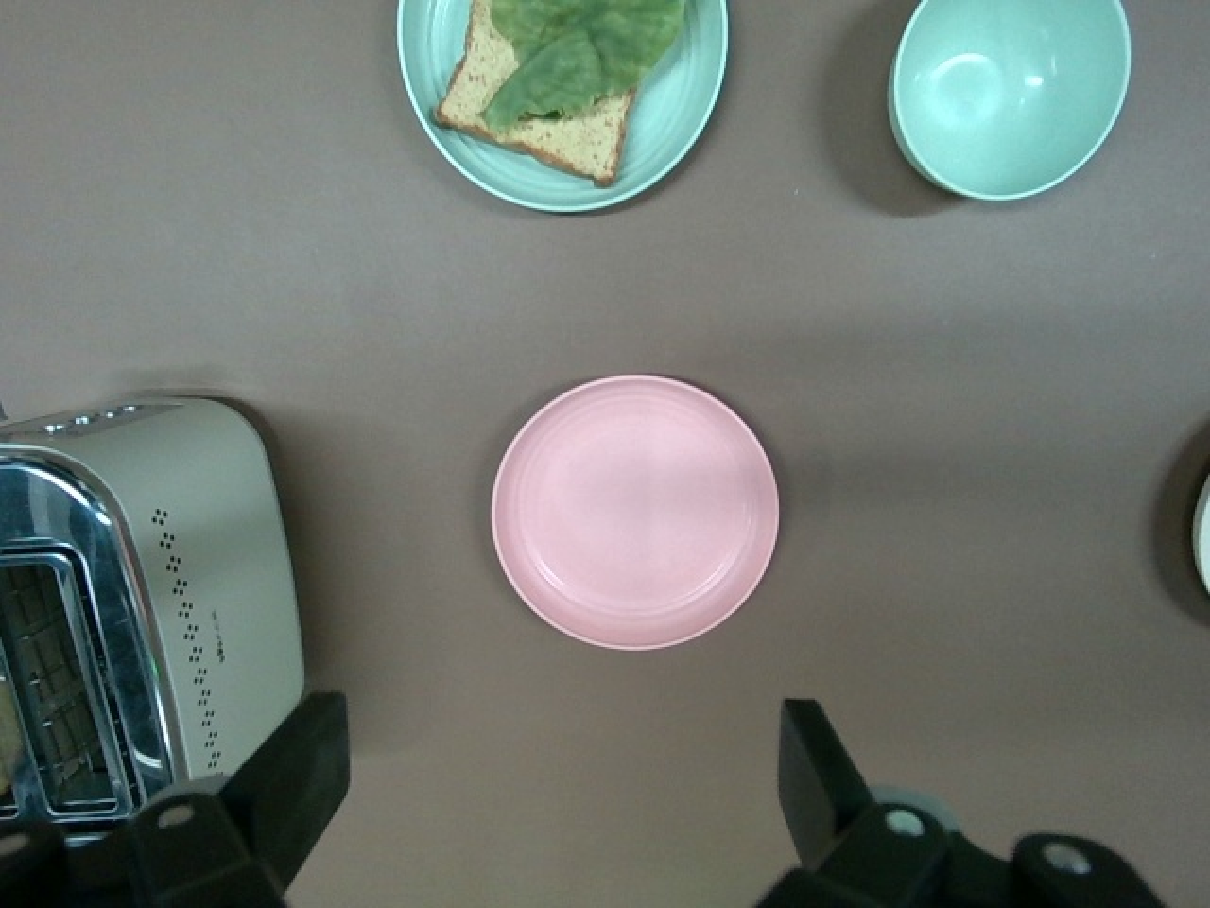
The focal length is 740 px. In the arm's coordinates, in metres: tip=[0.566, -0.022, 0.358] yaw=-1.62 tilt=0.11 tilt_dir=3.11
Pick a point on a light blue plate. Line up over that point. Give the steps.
Light blue plate: pixel (677, 95)
Spot straight below the gripper: (595, 451)
Gap right in the image ≈ 0.057 m
Gap up in the image ≈ 0.227 m
Image right, in the arm's axes = (cos(yaw), sin(yaw)) = (cos(-1.62), sin(-1.62)) = (-0.049, -0.999)
Image up, in the arm's axes = (-sin(yaw), cos(yaw)) = (0.999, -0.049)
Move = gap right * image right + gap up * image up = 0.057 * (-0.049, -0.999) + 0.227 * (0.999, -0.049) = (0.224, -0.068) m
New position = tip + move = (0.566, -0.022) + (0.224, -0.068) = (0.790, -0.090) m
Length of the move = sqrt(0.224^2 + (-0.068)^2) = 0.234 m
Already lined up (within 0.02 m)? 0.234 >= 0.02, so no
